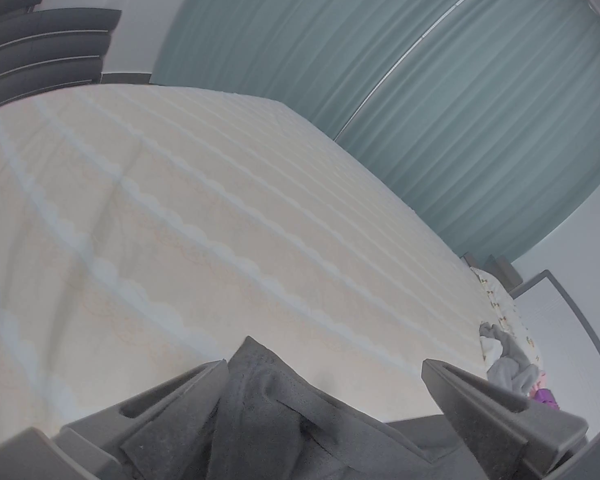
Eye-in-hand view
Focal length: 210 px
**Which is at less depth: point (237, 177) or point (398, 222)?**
The nearer one is point (237, 177).

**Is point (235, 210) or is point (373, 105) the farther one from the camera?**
Looks like point (373, 105).

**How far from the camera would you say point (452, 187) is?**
46.9 inches from the camera.

